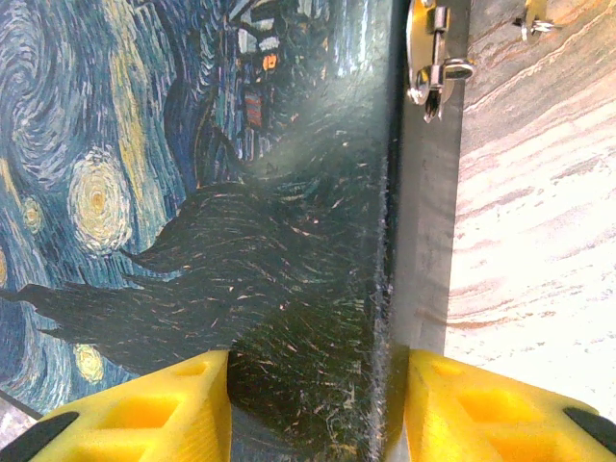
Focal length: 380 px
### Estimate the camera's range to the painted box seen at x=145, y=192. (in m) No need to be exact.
Looks like 0.10 meters.

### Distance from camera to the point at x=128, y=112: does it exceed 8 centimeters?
Yes

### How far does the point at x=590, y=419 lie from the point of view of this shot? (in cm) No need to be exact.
It's roughly 6 centimeters from the lens.

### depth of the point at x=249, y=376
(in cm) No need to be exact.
The depth is 9 centimeters.

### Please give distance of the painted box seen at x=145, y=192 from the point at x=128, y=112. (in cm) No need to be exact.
Roughly 2 centimeters in a straight line.

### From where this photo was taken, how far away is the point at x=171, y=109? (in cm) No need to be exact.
Maybe 9 centimeters.

